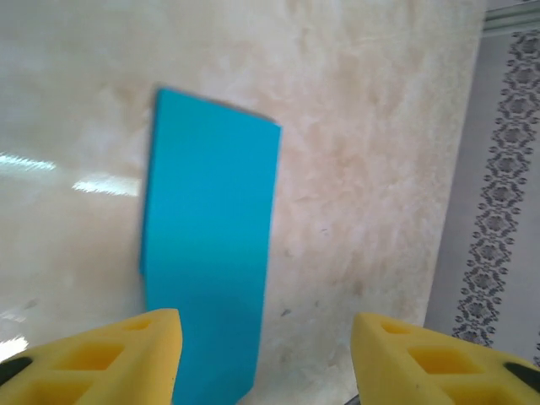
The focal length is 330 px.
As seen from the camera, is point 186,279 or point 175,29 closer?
point 175,29

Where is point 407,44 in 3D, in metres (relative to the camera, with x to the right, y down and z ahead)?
(0.165, -0.187, 0.382)

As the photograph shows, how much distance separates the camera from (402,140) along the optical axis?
415 mm

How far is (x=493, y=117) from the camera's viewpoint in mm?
664

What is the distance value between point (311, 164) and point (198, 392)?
0.619ft

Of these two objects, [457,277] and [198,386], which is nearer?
[198,386]

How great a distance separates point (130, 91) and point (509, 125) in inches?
29.30

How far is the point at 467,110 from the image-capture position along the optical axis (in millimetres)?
690

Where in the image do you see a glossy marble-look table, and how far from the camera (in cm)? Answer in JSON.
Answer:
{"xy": [363, 169], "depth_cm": 34.9}

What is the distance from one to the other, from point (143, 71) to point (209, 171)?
0.065 m

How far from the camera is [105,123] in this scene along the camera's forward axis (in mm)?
151

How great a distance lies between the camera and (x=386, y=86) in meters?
0.358

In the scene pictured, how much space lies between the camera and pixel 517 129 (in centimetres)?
64.1

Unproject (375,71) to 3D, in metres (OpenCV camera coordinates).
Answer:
(0.112, -0.136, 0.334)

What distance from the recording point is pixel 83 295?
0.156 meters

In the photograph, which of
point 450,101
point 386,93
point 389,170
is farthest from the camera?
point 450,101

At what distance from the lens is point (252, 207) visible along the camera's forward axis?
9.17 inches

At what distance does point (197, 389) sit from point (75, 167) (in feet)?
0.525
